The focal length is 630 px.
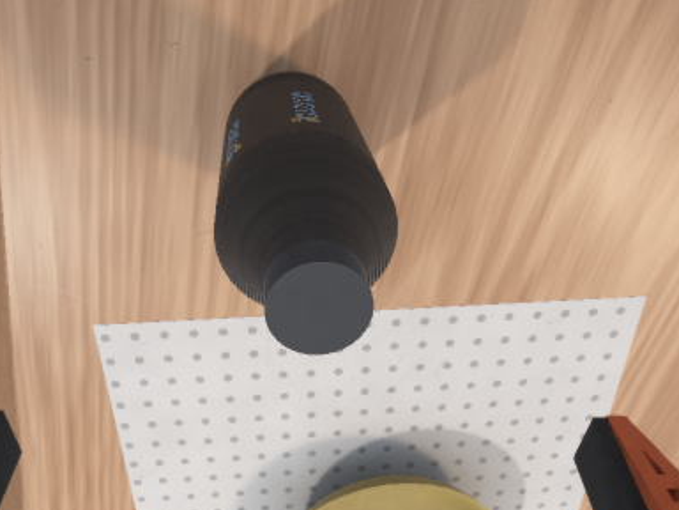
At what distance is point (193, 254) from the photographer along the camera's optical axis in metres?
0.33

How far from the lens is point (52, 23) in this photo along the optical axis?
271mm

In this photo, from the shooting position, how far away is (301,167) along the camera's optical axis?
19.4 centimetres

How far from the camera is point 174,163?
0.999 feet

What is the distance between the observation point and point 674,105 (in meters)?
0.32

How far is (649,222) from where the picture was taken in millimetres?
352

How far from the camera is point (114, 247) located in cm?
32.0

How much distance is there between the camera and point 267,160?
0.20 metres

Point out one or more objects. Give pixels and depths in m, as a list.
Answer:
- bottle (303, 213): 0.185 m

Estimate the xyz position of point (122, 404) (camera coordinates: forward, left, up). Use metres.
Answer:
(0.366, 0.131, -0.090)

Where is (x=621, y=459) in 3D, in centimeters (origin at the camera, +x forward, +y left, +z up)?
(10.4, -4.6, -3.4)
